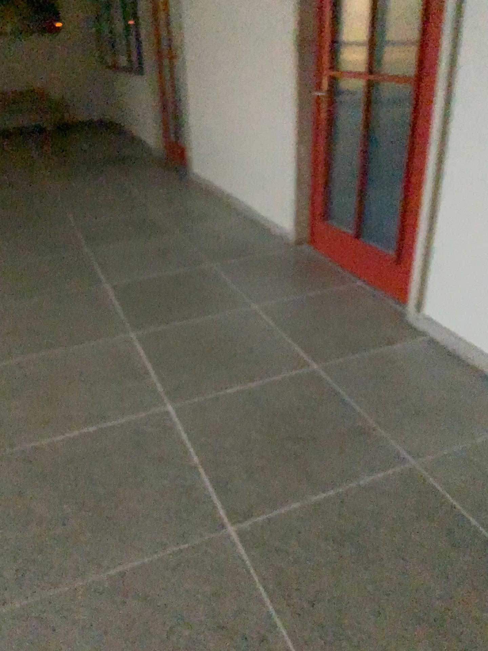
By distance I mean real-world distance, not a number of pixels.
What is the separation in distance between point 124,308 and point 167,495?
4.79 feet

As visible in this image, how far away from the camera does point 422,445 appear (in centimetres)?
199

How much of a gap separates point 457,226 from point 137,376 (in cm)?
156

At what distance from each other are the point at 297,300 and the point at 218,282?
533 mm

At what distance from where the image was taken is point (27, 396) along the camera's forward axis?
91.8 inches

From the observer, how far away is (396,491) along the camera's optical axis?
1.80 meters

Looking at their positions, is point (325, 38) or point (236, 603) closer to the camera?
point (236, 603)

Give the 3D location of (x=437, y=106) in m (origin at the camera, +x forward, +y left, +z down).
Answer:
(2.39, -0.85, -0.92)

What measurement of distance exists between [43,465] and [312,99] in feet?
8.62

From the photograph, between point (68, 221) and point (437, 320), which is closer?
point (437, 320)

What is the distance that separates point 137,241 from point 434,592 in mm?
3129

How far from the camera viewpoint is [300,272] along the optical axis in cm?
345

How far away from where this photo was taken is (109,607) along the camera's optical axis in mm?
1460

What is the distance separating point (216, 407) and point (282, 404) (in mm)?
270

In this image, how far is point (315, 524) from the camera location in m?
1.69

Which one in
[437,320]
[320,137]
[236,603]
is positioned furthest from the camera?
[320,137]

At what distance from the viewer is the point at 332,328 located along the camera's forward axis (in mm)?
2777

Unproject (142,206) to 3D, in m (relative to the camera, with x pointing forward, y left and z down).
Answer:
(4.79, 0.88, -0.98)

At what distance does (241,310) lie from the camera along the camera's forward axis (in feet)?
9.82

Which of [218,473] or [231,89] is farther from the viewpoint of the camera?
[231,89]

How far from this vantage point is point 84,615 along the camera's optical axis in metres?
1.44

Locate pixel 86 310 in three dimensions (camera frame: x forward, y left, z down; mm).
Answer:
(3039, 868, -45)

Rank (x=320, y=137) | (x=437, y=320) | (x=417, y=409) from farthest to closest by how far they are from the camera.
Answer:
(x=320, y=137) > (x=437, y=320) > (x=417, y=409)
